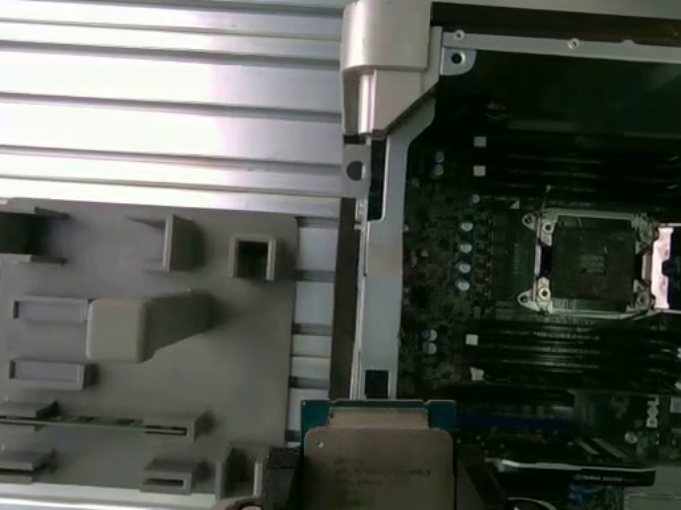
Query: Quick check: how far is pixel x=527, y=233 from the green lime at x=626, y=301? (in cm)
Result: not in view
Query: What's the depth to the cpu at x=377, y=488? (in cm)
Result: 14.8
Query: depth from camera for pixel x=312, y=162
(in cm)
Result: 39.6
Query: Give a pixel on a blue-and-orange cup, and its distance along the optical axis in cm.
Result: not in this picture
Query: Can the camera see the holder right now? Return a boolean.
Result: true
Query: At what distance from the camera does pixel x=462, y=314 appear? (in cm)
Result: 36.9
